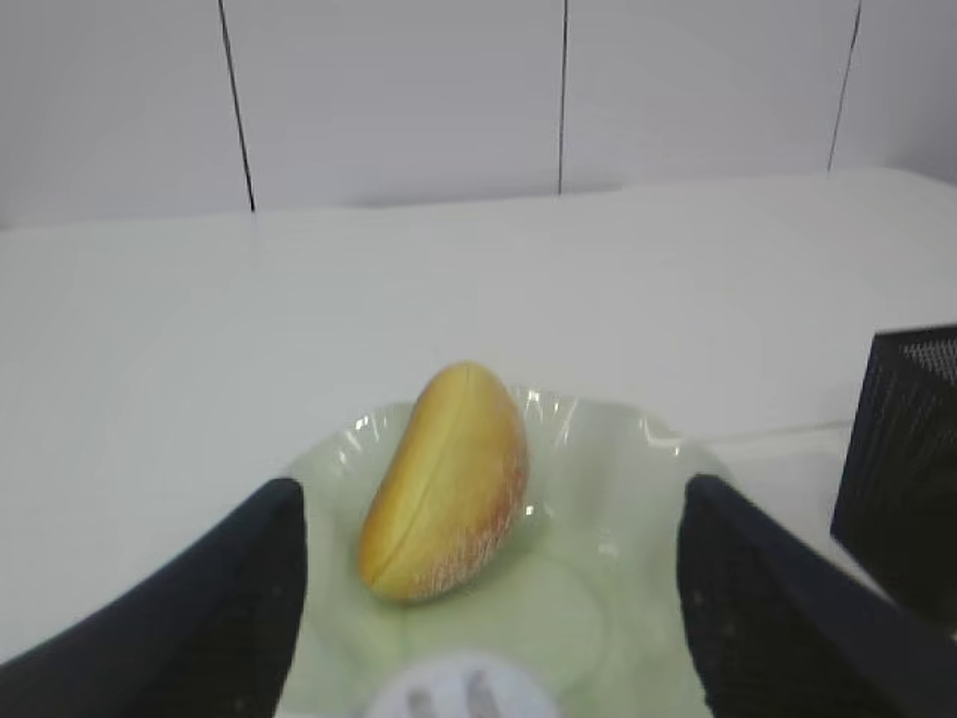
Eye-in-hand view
the plate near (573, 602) depth along approach from fingertips (inches) ... 6
planar gripper move to the plate (inches; count right and up as positive) ... (2, -6)
